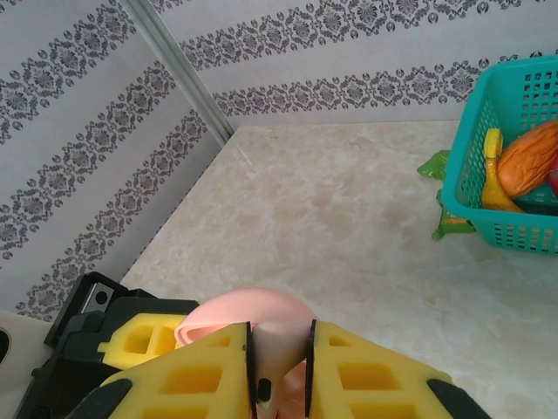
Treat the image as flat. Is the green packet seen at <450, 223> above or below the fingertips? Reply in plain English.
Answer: In the image, the green packet seen at <450, 223> is above the fingertips.
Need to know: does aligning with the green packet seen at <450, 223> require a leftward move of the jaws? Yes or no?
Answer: No
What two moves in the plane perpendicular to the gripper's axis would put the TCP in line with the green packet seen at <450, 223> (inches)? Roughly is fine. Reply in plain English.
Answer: To line the gripper up with the green packet seen at <450, 223> in its own frame, it should move 9 in right and 5 in down.
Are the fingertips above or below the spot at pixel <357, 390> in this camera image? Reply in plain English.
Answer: The fingertips appear above the spot at pixel <357, 390> in the camera image.
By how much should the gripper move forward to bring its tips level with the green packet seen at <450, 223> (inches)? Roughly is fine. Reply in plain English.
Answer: Projected onto the approach axis, the distance from the fingertips to the green packet seen at <450, 223> comes to 13 in.
